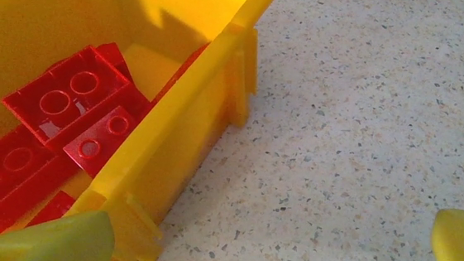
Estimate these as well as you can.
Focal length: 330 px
Distance from the claw tips to the yellow bin at pixel x=198, y=112 is estimated at 7.0 centimetres.
The along-axis distance from the fingertips to the red bricks at pixel x=70, y=95 works out to 7.3 centimetres.
In the end effector frame, the vertical misalignment between the approach axis and the red bricks at pixel x=70, y=95 is 0.9 centimetres up.
Measured sideways from the fingers, the position of the red bricks at pixel x=70, y=95 is 9.6 centimetres left.
